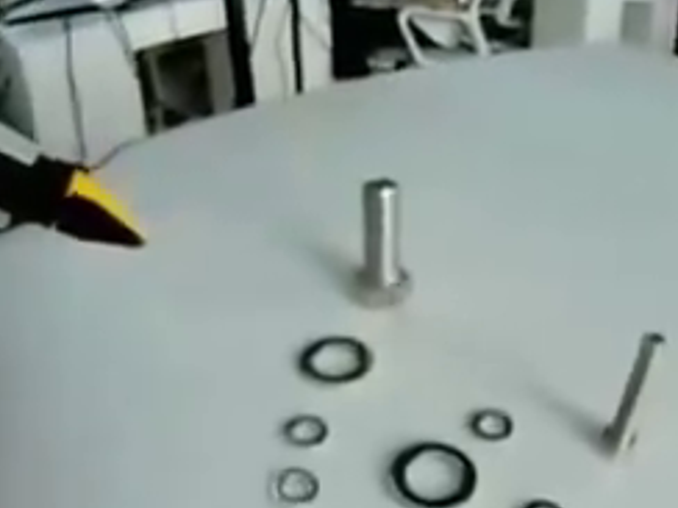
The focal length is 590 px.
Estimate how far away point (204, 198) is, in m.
0.429
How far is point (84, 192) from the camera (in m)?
0.245
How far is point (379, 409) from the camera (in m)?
0.259
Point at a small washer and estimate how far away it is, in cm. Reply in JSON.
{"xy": [415, 453], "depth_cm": 23.7}
